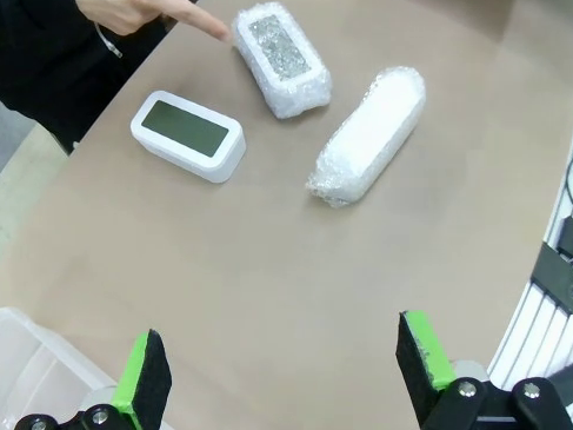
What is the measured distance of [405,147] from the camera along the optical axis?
509mm

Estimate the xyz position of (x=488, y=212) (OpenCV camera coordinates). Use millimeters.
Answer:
(246, -2, 477)

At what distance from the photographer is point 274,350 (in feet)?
1.469

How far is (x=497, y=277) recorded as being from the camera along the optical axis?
1.488 feet

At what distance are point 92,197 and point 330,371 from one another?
0.367m

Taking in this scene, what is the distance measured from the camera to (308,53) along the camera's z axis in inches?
19.74

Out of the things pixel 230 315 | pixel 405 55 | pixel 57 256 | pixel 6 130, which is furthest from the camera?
pixel 6 130

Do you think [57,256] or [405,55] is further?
[405,55]

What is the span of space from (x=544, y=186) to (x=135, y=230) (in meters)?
0.522

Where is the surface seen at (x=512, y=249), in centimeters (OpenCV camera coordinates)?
(27.2, 4.1, 46.2)

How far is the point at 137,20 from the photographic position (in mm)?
336

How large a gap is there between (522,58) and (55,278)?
727 millimetres

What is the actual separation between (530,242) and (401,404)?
0.807ft

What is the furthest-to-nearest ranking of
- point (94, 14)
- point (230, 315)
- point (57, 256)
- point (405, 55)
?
point (405, 55) > point (57, 256) > point (230, 315) > point (94, 14)

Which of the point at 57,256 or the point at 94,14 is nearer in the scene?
the point at 94,14

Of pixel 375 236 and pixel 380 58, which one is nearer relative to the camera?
pixel 375 236

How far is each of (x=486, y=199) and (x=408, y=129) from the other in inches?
5.16

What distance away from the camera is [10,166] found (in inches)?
60.81

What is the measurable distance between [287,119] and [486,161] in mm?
260

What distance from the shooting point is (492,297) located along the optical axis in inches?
17.62

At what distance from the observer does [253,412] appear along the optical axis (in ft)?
1.403

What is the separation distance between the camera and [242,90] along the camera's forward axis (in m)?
0.549

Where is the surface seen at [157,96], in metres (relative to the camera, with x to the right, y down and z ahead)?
(-0.162, -0.150, 0.504)
